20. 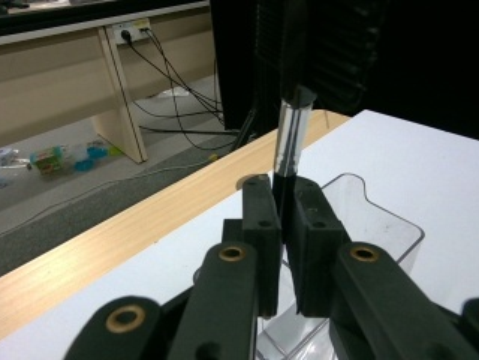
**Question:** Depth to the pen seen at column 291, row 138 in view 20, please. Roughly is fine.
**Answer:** 9 centimetres

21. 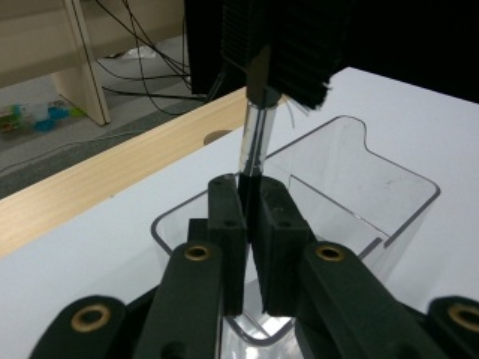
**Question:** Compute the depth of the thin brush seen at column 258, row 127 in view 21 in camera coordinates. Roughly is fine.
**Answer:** 9 centimetres

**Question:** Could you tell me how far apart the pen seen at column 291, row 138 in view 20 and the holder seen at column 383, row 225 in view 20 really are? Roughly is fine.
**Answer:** 15 centimetres

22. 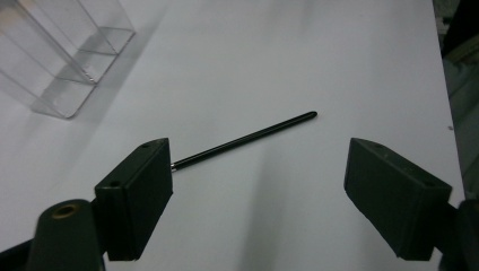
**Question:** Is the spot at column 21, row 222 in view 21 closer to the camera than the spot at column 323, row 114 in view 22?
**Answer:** no

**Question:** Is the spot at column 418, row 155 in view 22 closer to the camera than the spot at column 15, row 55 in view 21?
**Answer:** yes

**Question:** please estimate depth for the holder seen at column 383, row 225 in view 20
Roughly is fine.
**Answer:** 21 centimetres

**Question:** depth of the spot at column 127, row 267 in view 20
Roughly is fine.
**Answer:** 30 centimetres

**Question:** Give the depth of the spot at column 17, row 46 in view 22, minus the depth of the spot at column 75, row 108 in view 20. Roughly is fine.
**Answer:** -119 centimetres

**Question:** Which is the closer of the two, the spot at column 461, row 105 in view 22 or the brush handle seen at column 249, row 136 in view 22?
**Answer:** the brush handle seen at column 249, row 136 in view 22

